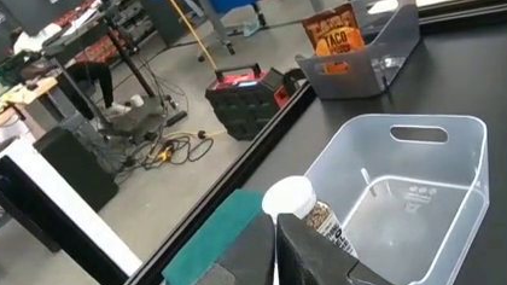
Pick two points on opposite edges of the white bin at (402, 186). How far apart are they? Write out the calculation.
Actual size ≈ 15.3 cm
Opposite edges: (323, 151), (479, 224)
Apparent size = √((479 − 323)² + (224 − 151)²) = 172 px
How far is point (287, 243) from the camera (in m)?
0.087
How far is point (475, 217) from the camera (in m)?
0.340
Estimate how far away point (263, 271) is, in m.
0.071
